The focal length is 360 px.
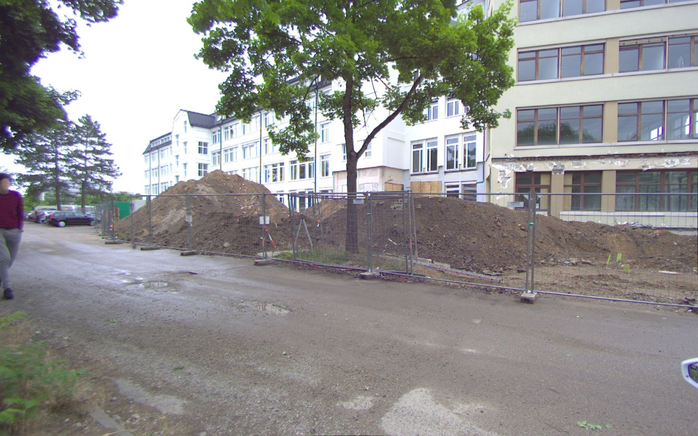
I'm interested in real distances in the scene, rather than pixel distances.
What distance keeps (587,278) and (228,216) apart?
12870 mm

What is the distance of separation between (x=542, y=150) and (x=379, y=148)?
14381 mm

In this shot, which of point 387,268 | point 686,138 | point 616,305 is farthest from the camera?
point 686,138

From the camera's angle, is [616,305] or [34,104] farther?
[34,104]

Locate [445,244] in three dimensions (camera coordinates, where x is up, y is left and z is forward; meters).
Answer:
(-0.77, -3.13, 11.99)

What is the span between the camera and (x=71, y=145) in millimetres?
54177

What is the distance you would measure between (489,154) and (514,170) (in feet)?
6.60

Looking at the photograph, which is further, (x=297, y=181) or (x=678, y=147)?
(x=297, y=181)

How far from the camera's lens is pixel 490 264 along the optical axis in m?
11.1

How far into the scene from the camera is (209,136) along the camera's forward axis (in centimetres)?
6734

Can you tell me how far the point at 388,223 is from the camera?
13241 millimetres

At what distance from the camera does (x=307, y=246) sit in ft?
39.1

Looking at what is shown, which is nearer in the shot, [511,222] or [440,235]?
[440,235]

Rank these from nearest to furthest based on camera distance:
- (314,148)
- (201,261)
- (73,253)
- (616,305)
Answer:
(616,305) < (201,261) < (73,253) < (314,148)

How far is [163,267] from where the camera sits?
8941 millimetres

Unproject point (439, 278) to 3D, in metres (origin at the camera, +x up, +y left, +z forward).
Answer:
(-1.31, -2.05, 8.34)

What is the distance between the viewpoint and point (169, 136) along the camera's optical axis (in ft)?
232

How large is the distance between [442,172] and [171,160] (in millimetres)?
57819

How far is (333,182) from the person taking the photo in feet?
127

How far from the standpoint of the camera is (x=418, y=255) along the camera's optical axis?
10156mm

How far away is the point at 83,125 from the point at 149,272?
6170 centimetres

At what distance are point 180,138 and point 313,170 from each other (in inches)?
1404

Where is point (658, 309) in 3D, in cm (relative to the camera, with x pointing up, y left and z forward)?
(-149, -537, 625)
